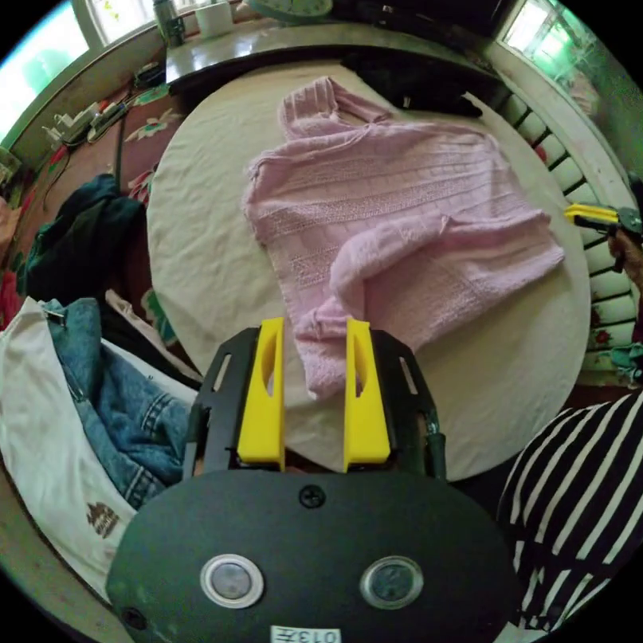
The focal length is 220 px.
<question>From the camera's point of view, is the spot at pixel 493,181 or the spot at pixel 480,447 farther away? Format: JSON</question>
<answer>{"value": "spot at pixel 493,181"}</answer>
<question>From the camera's point of view, is the spot at pixel 333,450 or the spot at pixel 382,124 farther away? Format: JSON</question>
<answer>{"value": "spot at pixel 382,124"}</answer>
<question>Find the depth of the spot at pixel 508,361. Give it in metres. Format: JSON</question>
<answer>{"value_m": 0.28}</answer>
<question>Can you tell if the spot at pixel 264,304 is more than 0.12 m away from the camera? Format: JSON</question>
<answer>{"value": true}</answer>
<question>What's the distance from my viewpoint to the spot at pixel 480,399, in metres? Format: JSON</question>
<answer>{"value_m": 0.27}</answer>
<question>I want to know how far the spot at pixel 480,399 is from the spot at pixel 508,361. Give it in metres. Format: JSON</question>
<answer>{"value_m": 0.08}</answer>
